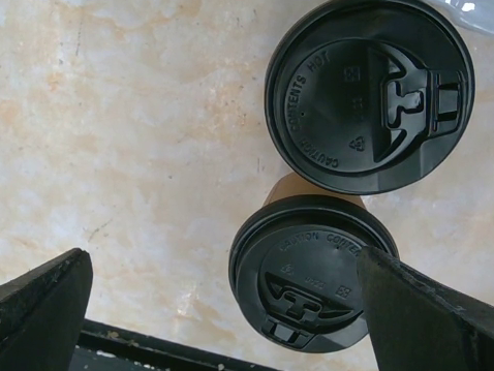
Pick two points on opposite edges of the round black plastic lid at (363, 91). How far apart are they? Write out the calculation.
Actual span ≈ 8.5 cm
Endpoints: (266, 91), (473, 91)
Span in pixels = 473 − 266 = 207 px
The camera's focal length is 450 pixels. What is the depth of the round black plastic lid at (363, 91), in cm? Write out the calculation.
Distance = focal length × actual span / span in pixels = 450 × 8.5 / 207 = 18.5 cm
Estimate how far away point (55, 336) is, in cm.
11.8
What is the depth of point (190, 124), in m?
0.309
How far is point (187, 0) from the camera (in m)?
0.276
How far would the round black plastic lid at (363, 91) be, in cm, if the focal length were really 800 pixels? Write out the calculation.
Distance = focal length × actual span / span in pixels = 800 × 8.5 / 207 = 32.9 cm
